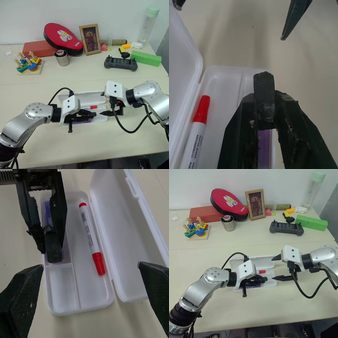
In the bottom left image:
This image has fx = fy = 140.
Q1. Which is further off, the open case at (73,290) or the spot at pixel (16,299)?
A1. Probably the open case at (73,290).

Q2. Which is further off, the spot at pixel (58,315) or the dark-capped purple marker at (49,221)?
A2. Probably the dark-capped purple marker at (49,221).

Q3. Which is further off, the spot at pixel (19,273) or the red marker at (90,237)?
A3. Probably the red marker at (90,237).

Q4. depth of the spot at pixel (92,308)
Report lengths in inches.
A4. 7.3 in from the camera.

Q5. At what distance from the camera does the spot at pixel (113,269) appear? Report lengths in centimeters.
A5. Roughly 20.0 cm from the viewpoint.

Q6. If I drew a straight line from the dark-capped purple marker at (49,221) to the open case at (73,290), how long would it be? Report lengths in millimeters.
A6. They're about 111 mm apart.

